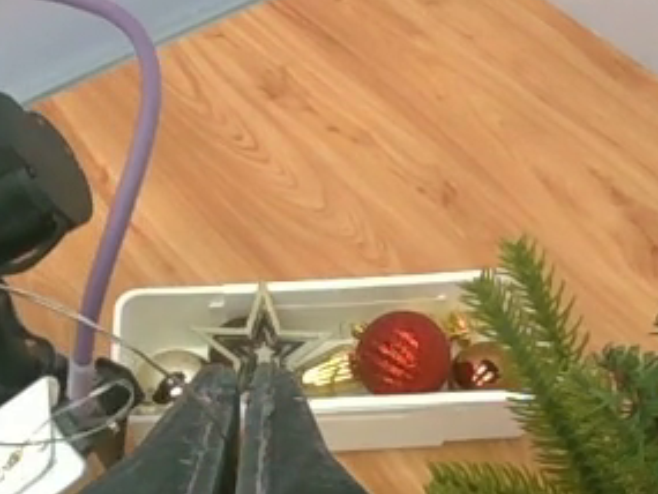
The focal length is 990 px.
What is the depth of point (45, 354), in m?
0.470
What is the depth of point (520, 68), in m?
0.864
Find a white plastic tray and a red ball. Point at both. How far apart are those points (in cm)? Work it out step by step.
White plastic tray: pixel (319, 305), depth: about 64.4 cm
Red ball: pixel (400, 356), depth: about 59.0 cm
Offset in the image plane: about 5.4 cm
Depth offset = 64.4 - 59.0 = 5.4 cm
Total distance = sqrt(offset in the image plane^2 + depth offset^2) = sqrt(5.4^2 + 5.4^2) = 7.6 cm
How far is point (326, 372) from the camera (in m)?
0.635
